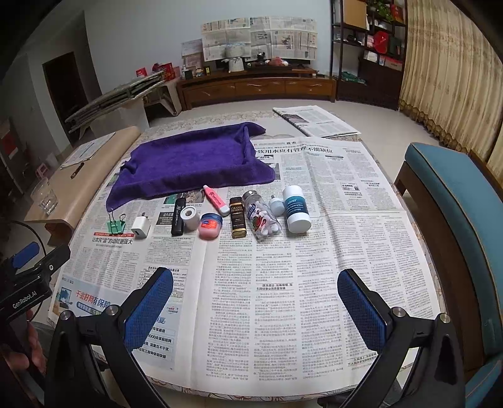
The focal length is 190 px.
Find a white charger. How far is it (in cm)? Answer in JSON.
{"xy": [140, 227], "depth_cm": 29.7}
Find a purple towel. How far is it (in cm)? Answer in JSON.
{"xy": [213, 156], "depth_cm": 44.8}
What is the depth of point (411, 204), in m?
0.84
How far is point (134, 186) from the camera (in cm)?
36.1
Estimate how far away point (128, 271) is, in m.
0.27
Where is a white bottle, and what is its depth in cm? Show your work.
Pixel: (295, 208)
Endpoints: (290, 185), (301, 233)
Size in the image = sqrt((301 - 290)^2 + (233 - 185)^2) = 49 px
Physical size ≈ 8.1 cm
Distance = focal length * physical size / size in the image = 190 * 8.1 / 49 = 31.4 cm
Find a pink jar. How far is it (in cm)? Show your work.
Pixel: (210, 225)
Endpoints: (206, 239), (213, 213)
Size in the image = sqrt((213 - 206)^2 + (239 - 213)^2) = 27 px
Physical size ≈ 4.4 cm
Distance = focal length * physical size / size in the image = 190 * 4.4 / 27 = 31.0 cm
